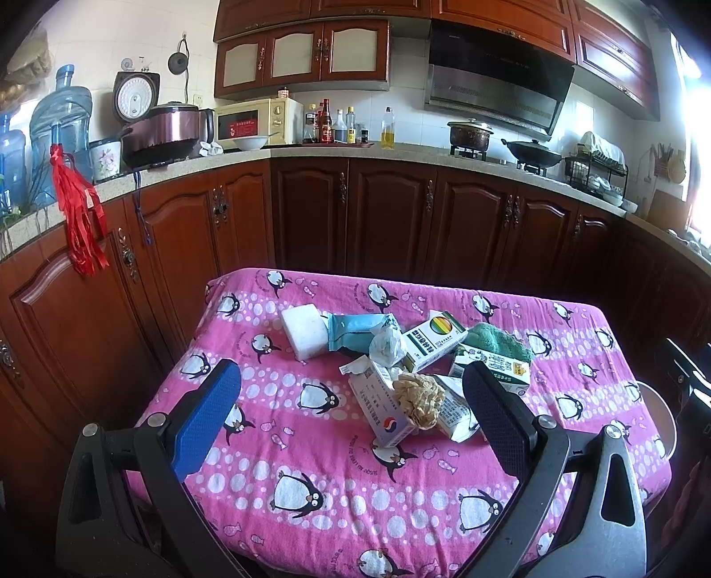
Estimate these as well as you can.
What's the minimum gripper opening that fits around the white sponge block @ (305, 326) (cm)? 6.1 cm.
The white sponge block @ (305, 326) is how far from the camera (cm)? 41.2 cm.
